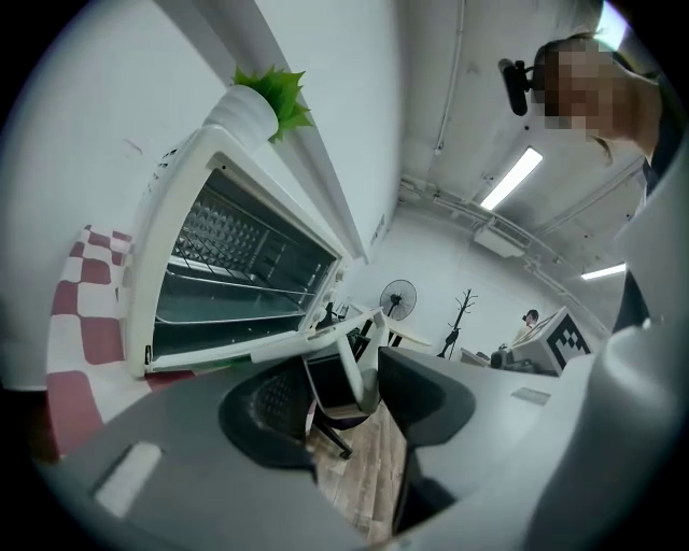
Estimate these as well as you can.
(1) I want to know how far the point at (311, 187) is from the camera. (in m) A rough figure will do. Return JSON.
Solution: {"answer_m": 1.0}
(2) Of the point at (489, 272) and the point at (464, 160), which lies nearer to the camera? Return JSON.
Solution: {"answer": "point at (464, 160)"}
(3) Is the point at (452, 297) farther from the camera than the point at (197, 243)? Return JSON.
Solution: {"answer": true}
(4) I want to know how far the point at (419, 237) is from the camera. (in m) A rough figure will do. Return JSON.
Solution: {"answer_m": 3.1}
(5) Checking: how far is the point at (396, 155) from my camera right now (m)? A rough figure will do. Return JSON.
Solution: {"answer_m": 1.8}
